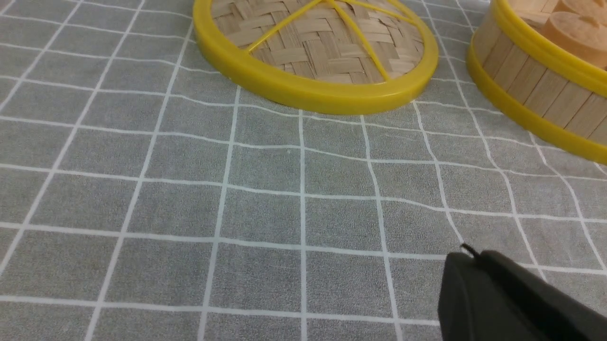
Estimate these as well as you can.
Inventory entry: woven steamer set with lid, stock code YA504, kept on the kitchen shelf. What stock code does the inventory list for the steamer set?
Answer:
YA504
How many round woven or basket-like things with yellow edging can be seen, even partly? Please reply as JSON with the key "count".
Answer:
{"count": 2}
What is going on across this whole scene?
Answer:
A grey surface with pale grid lines fills most of the view. Near the top is a round woven piece with a yellow rim, and at the upper right is part of a yellow-edged basket holding tan, rounded items. A dark gripper part pokes in at the lower right.
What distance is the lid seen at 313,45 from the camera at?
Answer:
34.6cm
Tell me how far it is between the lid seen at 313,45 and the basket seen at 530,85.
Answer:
17.9cm
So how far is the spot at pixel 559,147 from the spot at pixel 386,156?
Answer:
15.9cm
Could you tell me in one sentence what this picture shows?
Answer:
A round woven lid and part of a basket, both edged in yellow, sit on a grey cloth with a white grid pattern.
